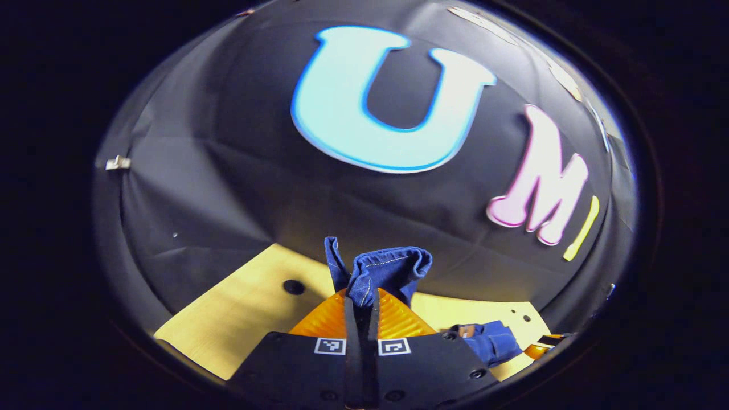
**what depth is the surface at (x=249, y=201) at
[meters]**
Around 0.364m

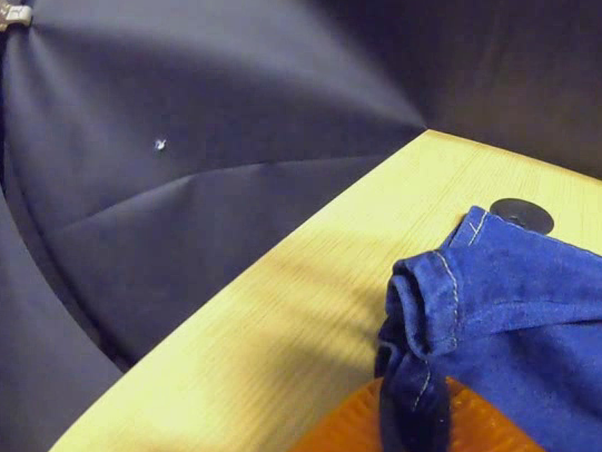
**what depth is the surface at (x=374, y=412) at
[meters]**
Around 0.107m

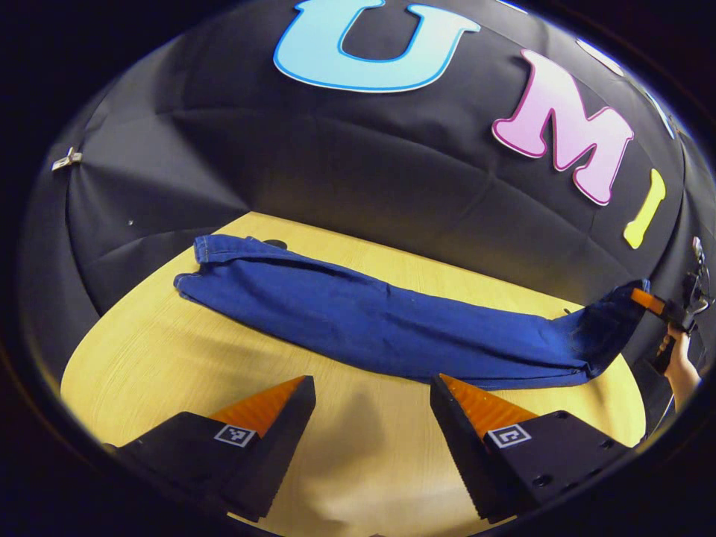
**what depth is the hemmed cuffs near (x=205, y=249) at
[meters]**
Around 0.287m

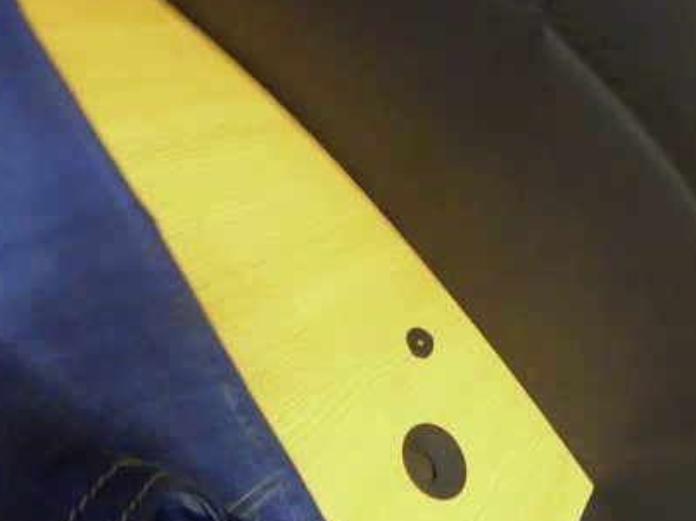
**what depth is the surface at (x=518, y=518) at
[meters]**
Around 0.357m

